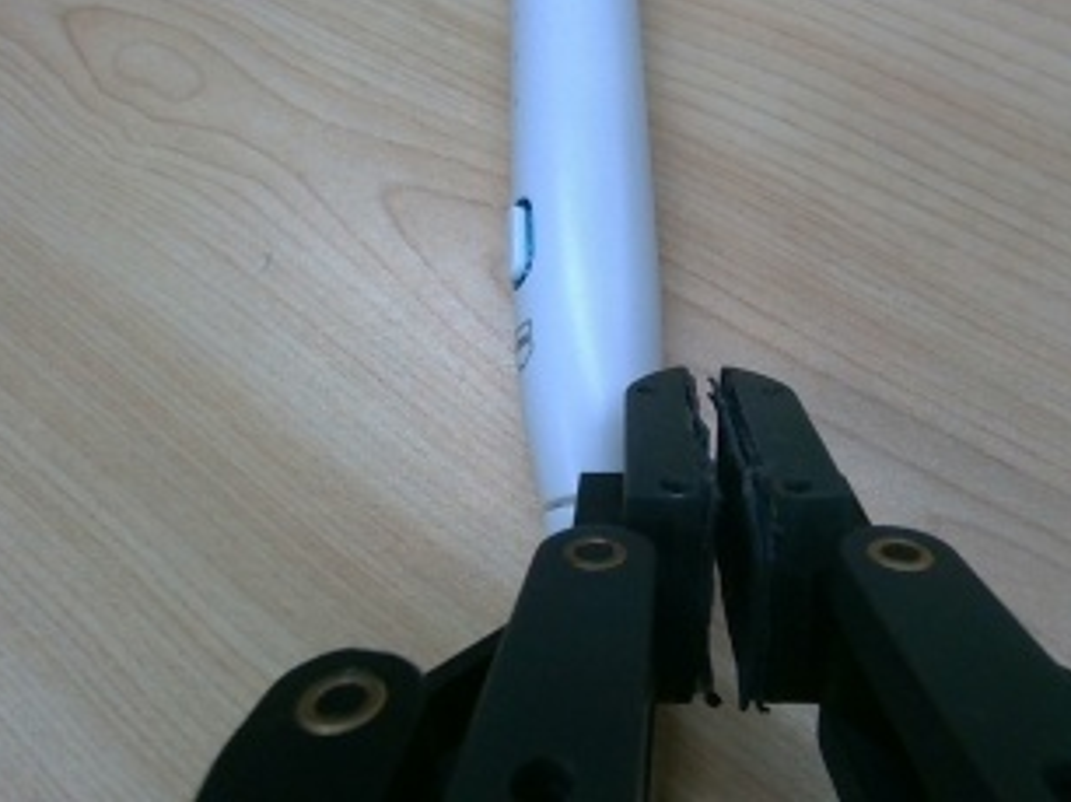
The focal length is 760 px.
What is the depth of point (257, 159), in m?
0.16
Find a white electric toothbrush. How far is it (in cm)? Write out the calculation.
Pixel: (586, 271)
Edges: (511, 248), (654, 240)
Size in the image = sqrt((654 - 511)^2 + (248 - 240)^2) = 143 px
Real size ≈ 2.5 cm
Depth = focal length * real size / size in the image = 760 * 2.5 / 143 = 13.3 cm
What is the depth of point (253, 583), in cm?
12.5
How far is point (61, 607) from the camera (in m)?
0.13
